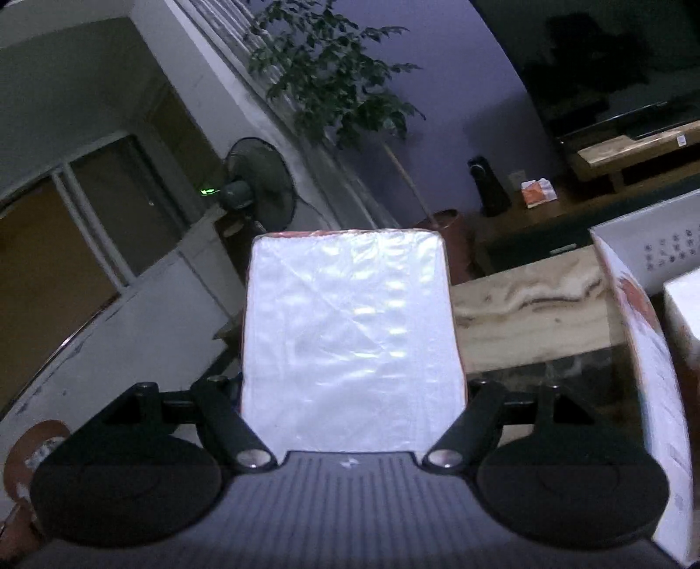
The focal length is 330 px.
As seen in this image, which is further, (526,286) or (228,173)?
(228,173)

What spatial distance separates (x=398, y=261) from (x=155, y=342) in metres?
2.564

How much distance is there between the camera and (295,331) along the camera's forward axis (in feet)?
0.330

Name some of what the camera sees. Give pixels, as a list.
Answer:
- box (647,350)
- white-wrapped packet (351,342)

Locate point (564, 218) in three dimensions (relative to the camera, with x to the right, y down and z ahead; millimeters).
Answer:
(757, -248, 975)

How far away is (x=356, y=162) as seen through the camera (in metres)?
1.586

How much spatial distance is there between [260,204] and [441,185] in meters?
0.877

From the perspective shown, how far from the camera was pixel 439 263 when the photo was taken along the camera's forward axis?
10.1 cm

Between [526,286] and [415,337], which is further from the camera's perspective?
[526,286]

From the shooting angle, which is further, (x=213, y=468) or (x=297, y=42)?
(x=297, y=42)

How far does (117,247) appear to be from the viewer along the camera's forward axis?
2.151m

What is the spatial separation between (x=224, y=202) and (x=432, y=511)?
1.377m

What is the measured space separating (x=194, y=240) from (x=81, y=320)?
43.36 inches

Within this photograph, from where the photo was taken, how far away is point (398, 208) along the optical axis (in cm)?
169.4

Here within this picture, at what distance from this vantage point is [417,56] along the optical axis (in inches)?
47.12

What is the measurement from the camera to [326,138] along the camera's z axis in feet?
4.558

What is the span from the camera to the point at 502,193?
4.210 ft

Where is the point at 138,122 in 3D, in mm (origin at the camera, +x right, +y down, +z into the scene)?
(-2060, -1587, 2360)
